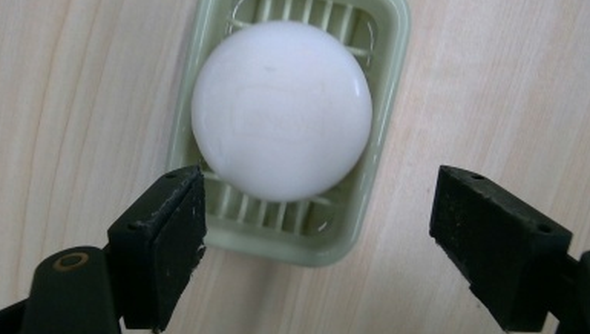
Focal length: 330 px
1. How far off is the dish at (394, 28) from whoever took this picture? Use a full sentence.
The range from the camera to the dish at (394, 28) is 13.3 cm.
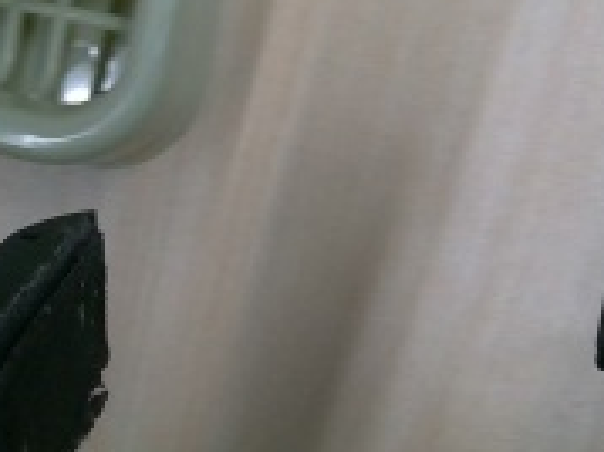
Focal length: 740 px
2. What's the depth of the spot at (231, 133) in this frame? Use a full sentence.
Measured from the camera, the spot at (231, 133) is 15.3 cm away.
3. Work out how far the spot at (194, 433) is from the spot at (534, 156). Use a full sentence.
The estimated distance from the spot at (534, 156) to the spot at (194, 433) is 9.4 cm.
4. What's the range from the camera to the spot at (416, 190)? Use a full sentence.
The depth of the spot at (416, 190) is 15.4 cm.
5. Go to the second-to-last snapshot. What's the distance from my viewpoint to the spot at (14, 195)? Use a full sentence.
The distance from the camera to the spot at (14, 195) is 16.7 cm.
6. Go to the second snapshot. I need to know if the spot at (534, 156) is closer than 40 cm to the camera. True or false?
true
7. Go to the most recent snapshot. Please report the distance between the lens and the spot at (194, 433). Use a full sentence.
In camera coordinates, the spot at (194, 433) has a depth of 16.0 cm.
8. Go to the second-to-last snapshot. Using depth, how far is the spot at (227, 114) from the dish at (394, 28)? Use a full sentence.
A string stretched from the spot at (227, 114) to the dish at (394, 28) would measure 7.5 cm.
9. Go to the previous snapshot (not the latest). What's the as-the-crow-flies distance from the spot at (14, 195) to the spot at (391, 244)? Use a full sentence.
Between the spot at (14, 195) and the spot at (391, 244), the distance is 19.5 cm.
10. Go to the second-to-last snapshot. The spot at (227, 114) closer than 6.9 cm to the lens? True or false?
false
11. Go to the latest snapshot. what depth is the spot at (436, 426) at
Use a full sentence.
The distance from the camera to the spot at (436, 426) is 16.0 cm.
